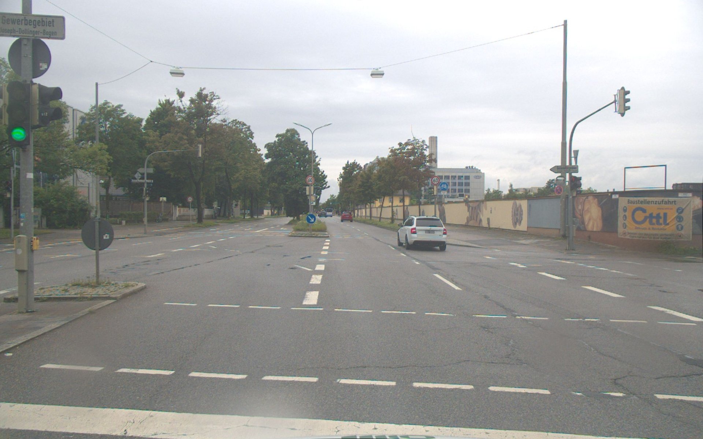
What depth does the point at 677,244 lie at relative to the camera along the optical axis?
987 inches

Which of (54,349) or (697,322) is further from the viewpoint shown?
(697,322)

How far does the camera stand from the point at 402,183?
52.1 meters

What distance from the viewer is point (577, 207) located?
31292mm

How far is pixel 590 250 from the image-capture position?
26.0m

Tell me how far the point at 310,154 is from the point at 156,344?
67647mm

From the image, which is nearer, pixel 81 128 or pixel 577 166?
pixel 577 166

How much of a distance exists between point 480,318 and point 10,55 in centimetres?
787

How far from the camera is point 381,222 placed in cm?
6708

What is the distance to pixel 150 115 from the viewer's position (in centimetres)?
7684

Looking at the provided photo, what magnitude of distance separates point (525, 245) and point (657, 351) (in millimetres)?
22886

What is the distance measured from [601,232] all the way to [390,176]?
25.8 meters

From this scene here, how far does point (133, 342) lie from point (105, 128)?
183ft

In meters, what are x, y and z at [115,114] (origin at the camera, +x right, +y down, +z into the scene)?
(-23.77, -9.50, 58.13)

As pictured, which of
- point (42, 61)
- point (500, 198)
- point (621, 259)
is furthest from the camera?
point (500, 198)

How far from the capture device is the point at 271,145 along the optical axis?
239ft

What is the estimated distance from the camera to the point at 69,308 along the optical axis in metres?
8.99

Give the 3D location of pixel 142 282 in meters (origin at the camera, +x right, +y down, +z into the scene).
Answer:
(-4.54, 1.34, 12.48)

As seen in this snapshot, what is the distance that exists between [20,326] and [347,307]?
4709 mm

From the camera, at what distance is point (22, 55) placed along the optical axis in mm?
8345

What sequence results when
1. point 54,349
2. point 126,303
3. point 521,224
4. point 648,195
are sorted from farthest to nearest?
point 521,224 > point 648,195 > point 126,303 > point 54,349

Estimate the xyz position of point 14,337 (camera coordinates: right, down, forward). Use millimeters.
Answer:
(-4025, 1356, 6933)

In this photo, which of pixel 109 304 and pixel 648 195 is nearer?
pixel 109 304
